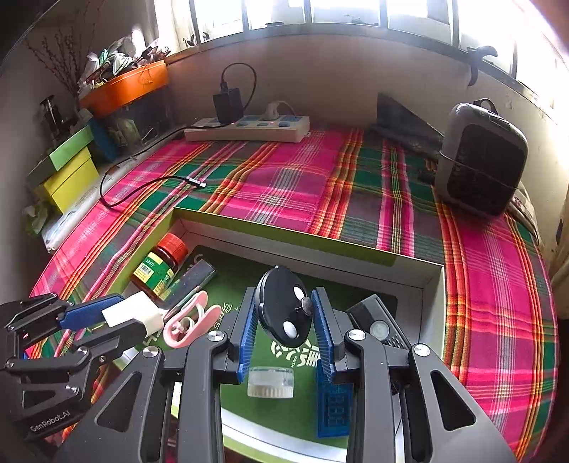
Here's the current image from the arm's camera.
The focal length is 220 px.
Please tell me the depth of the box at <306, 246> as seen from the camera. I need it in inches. Roughly 6.4in
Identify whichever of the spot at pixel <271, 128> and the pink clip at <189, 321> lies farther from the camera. The spot at pixel <271, 128>
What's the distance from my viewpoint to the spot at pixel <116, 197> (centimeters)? Roughly 30.0cm
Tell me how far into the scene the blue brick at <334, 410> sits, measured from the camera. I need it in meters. Roughly 0.095m
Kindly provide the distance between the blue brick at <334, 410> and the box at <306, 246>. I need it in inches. Roughly 4.6in
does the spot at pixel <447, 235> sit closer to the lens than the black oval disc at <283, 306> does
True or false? False
